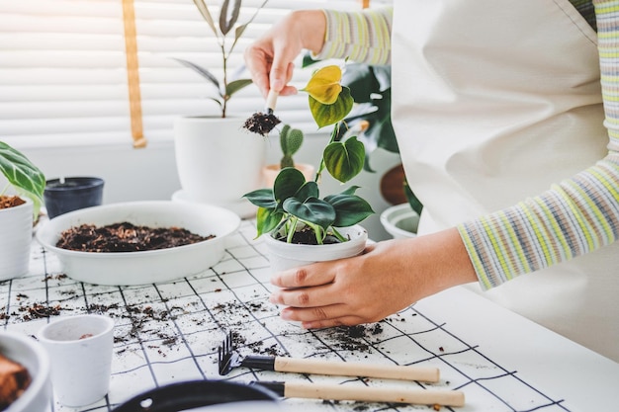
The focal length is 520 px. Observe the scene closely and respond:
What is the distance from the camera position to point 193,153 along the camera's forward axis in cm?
120

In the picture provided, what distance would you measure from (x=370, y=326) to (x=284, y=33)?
0.59 meters

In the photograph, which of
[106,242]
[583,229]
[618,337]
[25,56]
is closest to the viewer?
[583,229]

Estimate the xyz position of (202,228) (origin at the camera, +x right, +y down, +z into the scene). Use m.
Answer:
(-0.22, 0.05, 1.07)

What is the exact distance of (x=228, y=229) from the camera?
97cm

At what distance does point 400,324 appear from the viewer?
73 centimetres

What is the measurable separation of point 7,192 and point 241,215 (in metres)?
0.60

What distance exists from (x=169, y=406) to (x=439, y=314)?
1.42ft

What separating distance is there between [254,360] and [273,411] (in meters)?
0.15

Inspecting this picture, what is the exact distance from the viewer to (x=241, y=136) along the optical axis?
1.20 meters

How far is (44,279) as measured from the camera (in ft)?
2.86

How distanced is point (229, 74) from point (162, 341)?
1.01 meters

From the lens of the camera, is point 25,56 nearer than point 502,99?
No

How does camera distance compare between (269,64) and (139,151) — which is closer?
(269,64)

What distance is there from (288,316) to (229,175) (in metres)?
0.59

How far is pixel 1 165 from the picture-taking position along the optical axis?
2.63 feet

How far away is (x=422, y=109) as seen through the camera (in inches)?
35.3

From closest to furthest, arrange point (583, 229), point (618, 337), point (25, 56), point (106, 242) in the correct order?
point (583, 229) < point (618, 337) < point (106, 242) < point (25, 56)

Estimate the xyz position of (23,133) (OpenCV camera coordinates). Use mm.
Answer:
(-724, -183, 1303)

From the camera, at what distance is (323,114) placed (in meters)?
0.70

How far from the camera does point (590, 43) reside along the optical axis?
28.6 inches

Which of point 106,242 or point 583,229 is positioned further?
point 106,242

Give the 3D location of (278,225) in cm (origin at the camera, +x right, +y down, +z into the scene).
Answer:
(-4, 3, 74)
